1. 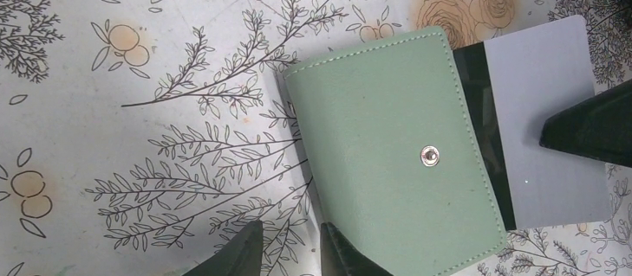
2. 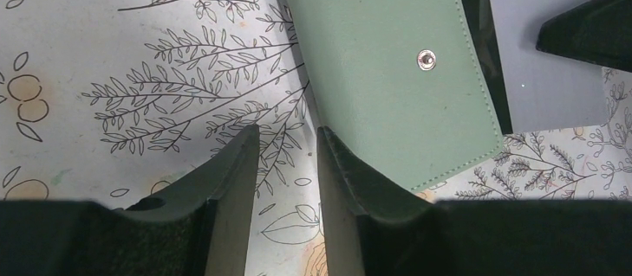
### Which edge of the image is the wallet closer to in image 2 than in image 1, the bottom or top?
Top

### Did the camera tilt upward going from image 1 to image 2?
No

